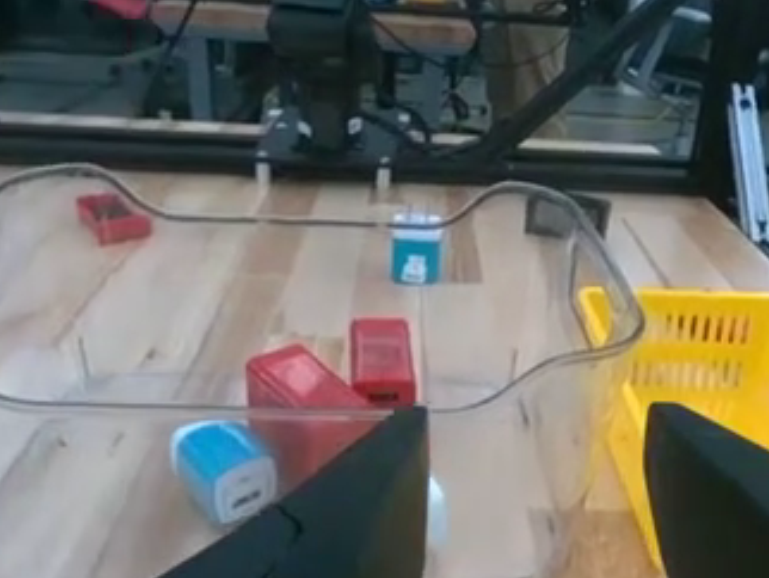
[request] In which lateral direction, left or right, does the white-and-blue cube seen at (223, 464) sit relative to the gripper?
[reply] Left.
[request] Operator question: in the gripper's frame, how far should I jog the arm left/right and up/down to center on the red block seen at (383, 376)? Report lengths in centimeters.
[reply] Left by 5.0 cm, down by 8.6 cm.
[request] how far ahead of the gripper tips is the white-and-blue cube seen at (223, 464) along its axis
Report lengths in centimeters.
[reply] 11.7 cm.
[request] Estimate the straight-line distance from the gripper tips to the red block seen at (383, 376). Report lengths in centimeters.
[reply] 22.8 cm.
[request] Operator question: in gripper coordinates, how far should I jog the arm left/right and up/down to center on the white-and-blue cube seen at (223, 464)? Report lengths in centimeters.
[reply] Left by 9.1 cm, down by 7.6 cm.
